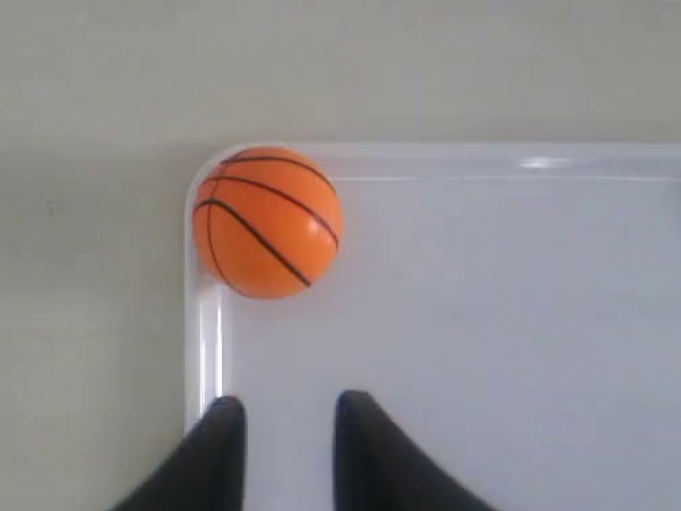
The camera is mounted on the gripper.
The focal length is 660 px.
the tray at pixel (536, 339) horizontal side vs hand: right
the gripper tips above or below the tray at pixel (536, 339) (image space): below
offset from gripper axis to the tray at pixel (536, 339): right 11 centimeters and down 5 centimeters
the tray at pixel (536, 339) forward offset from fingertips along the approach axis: 18 centimeters
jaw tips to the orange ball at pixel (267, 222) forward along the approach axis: 13 centimeters
